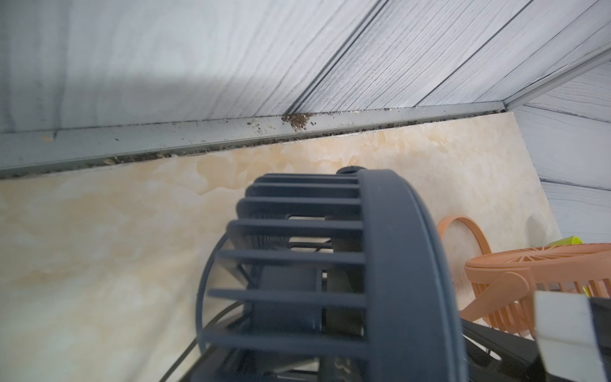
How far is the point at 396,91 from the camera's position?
26.7 centimetres

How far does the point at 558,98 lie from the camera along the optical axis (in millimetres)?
496

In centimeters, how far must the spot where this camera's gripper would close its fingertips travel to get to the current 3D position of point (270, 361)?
3.2

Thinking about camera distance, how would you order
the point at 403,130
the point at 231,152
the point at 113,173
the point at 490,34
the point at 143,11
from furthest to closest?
the point at 403,130, the point at 490,34, the point at 231,152, the point at 113,173, the point at 143,11

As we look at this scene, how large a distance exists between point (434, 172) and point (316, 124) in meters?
0.193

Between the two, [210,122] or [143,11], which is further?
[210,122]

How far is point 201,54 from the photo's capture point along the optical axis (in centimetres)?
12.1

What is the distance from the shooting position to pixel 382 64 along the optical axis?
19.8cm

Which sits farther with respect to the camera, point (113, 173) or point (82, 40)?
point (113, 173)

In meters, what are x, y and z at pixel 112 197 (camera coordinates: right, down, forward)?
(-0.121, -0.002, 0.129)

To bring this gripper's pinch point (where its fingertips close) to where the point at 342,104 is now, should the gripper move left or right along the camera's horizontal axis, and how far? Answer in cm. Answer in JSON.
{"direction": "right", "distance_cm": 3.5}

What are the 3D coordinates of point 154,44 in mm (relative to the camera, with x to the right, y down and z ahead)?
(-79, -73, 107)

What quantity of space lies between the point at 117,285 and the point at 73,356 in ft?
0.110

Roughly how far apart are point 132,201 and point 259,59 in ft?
0.385

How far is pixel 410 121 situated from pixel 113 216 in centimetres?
35.1

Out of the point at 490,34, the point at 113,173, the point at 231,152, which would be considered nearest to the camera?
the point at 113,173

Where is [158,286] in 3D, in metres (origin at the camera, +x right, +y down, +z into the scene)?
(-0.094, 0.049, 0.132)

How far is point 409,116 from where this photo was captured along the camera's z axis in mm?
323

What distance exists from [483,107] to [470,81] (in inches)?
8.28

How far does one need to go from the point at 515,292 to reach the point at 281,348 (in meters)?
0.242

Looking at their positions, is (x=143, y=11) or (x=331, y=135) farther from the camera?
(x=331, y=135)

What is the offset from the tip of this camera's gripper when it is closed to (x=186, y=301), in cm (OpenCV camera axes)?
(-8.0, 1.0, 4.1)

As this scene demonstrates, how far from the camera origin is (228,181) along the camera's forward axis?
0.537 ft

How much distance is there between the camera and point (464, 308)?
0.247 m

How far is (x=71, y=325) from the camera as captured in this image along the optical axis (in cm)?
11.1

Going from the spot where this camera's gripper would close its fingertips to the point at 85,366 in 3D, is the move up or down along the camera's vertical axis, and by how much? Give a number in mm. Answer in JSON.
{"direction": "down", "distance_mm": 30}

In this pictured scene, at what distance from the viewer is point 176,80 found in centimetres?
13.1
